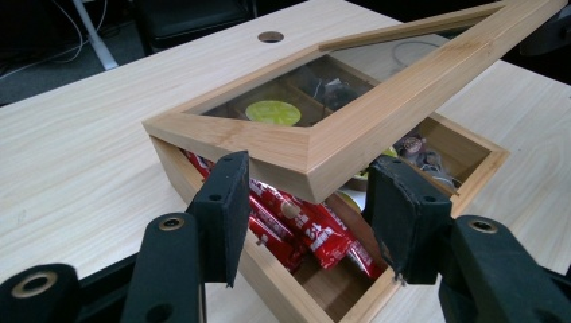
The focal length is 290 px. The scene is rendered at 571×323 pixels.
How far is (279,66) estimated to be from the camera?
323 millimetres

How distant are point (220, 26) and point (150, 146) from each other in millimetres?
903

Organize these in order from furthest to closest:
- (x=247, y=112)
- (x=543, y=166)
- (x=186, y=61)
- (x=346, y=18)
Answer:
(x=346, y=18), (x=186, y=61), (x=543, y=166), (x=247, y=112)

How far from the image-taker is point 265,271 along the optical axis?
18.2 centimetres

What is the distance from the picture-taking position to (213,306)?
238 millimetres

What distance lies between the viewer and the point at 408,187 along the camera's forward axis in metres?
0.075

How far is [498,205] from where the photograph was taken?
12.03 inches

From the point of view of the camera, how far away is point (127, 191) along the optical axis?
31.2cm

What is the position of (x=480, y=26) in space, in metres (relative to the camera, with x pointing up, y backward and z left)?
(0.086, -0.183, -0.123)

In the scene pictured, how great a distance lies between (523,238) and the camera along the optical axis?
0.280 m

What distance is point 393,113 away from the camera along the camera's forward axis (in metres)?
0.102

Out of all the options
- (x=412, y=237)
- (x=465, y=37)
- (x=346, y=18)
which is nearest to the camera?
(x=412, y=237)

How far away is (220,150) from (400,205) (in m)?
0.103

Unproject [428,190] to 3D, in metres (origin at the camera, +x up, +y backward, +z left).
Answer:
(-0.007, -0.073, -0.036)

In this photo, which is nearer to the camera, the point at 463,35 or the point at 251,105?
the point at 463,35

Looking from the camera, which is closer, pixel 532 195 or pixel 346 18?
pixel 532 195

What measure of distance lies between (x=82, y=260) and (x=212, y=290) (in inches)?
4.85

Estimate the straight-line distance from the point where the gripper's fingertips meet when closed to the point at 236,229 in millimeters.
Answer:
41

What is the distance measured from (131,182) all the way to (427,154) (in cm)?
31.4

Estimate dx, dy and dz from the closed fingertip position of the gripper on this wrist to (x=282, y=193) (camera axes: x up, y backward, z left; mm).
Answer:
(-16, -102, 12)

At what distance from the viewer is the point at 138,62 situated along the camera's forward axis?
0.487 metres

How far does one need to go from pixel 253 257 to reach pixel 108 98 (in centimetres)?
36.4

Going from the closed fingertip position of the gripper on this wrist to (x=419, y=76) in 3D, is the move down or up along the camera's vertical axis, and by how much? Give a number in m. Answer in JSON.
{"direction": "up", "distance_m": 0.048}

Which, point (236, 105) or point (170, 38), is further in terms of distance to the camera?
point (170, 38)

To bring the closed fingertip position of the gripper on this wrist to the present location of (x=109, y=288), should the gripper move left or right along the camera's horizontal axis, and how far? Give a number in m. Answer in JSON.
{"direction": "left", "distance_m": 0.049}

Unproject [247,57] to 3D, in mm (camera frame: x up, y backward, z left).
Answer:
(180, -502, 66)

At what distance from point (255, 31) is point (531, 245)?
531 millimetres
